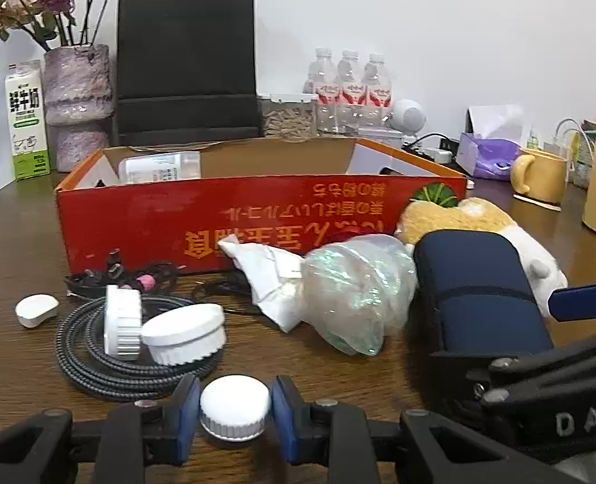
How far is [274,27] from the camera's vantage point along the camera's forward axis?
80.3 centimetres

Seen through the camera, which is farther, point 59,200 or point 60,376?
point 59,200

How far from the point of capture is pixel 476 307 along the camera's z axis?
19.7 cm

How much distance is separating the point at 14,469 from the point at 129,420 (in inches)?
1.24

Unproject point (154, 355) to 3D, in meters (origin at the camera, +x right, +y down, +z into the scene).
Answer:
(-0.066, 0.052, 0.179)

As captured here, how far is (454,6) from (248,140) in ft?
2.484

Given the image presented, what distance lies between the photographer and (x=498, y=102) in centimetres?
99.3

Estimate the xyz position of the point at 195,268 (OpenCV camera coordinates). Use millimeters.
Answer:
(-75, 19, 299)

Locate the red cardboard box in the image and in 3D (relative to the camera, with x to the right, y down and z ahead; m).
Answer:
(152, 223), at (-0.100, -0.014, 0.275)

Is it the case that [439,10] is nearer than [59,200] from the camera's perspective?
No

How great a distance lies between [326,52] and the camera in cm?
81.9

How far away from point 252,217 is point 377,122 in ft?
2.158

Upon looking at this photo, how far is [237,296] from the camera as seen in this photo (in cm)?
27.3

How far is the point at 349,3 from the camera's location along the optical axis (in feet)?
2.687

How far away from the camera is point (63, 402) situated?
0.549 ft

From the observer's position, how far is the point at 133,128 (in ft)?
2.294

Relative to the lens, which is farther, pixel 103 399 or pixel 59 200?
pixel 59 200

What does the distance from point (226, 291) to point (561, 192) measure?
643 mm
